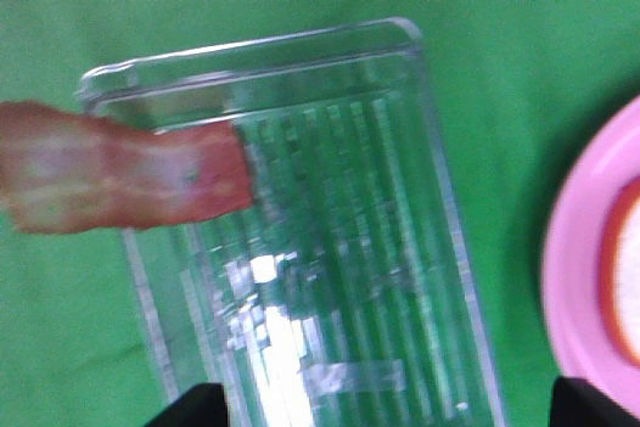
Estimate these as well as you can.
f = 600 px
Operator: What side-to-side motion aligns the claw with the bacon seen at (77, 173)?
a: right 10.5 cm
b: left 10.5 cm
Robot: b: left 10.5 cm
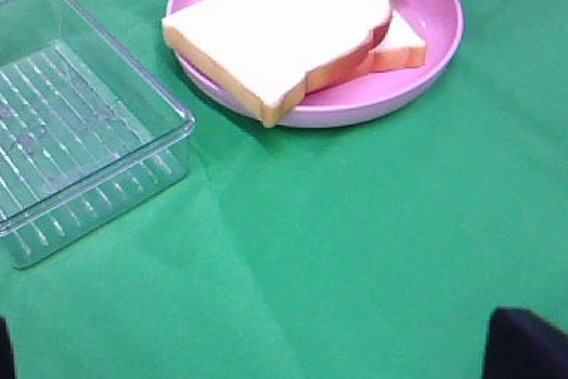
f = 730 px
Operator: What side-to-side motion aligns the claw with the bread seen at (289, 31)?
a: right 3.6 cm
b: left 3.6 cm
Robot: a: right 3.6 cm
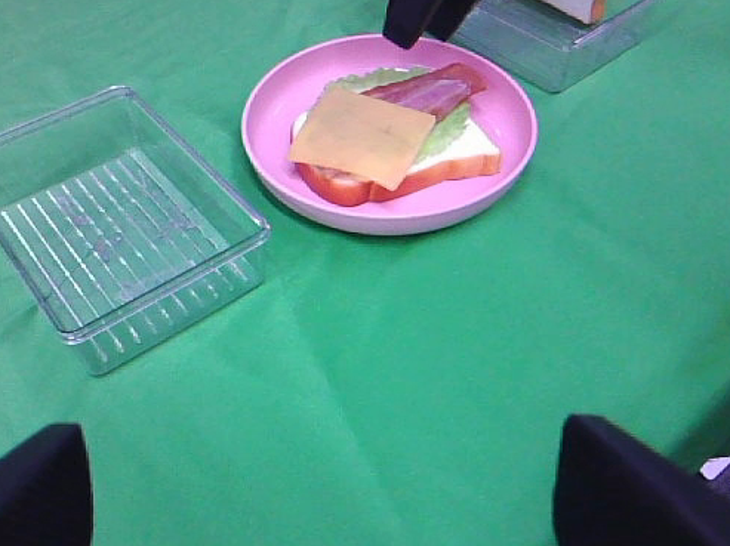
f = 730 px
Operator: What side-to-side motion aligns the claw with the cheese seen at (357, 133)?
a: left 3.3 cm
b: right 3.3 cm
Robot: b: right 3.3 cm
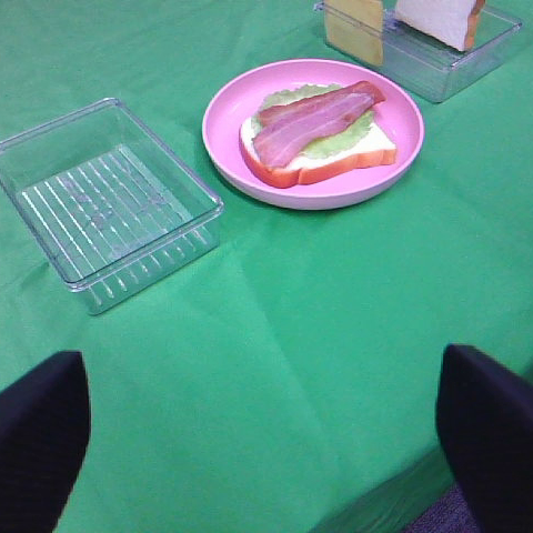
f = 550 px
Operator: What side-to-side motion aligns the claw with the bacon seen at (305, 122)?
a: left 4.9 cm
b: right 4.9 cm
Robot: b: right 4.9 cm
